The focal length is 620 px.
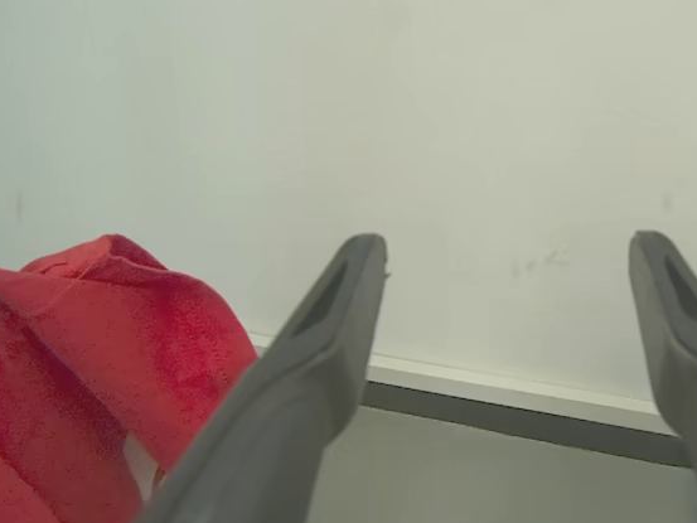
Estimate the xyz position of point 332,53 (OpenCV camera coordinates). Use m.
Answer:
(-0.012, -0.160, 0.487)

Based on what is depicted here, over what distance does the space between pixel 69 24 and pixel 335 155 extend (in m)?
0.260

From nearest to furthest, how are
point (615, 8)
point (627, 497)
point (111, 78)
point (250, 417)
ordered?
point (250, 417) → point (615, 8) → point (627, 497) → point (111, 78)

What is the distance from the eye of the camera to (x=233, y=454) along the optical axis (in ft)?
0.261

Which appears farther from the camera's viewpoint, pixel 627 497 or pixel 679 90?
pixel 627 497

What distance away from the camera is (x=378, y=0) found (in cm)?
44.6

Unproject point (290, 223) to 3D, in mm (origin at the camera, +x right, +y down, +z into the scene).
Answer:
(-50, -35, 596)

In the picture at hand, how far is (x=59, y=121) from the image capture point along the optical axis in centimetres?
66.5

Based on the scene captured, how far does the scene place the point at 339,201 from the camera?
55.6cm

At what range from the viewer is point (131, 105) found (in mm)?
611

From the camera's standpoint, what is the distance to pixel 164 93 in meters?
0.587

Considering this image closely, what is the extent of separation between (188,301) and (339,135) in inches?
11.34

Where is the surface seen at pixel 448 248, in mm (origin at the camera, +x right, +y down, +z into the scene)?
(84, -10, 527)

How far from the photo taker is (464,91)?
0.447 metres

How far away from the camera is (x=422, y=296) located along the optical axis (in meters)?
0.568

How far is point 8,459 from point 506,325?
395mm

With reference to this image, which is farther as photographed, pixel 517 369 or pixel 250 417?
pixel 517 369

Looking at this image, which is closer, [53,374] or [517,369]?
[53,374]

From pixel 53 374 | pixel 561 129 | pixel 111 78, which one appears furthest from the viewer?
pixel 111 78

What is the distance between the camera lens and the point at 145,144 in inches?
24.69

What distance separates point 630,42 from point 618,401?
322 mm

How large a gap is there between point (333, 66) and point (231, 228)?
210mm

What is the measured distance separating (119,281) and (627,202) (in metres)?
0.338
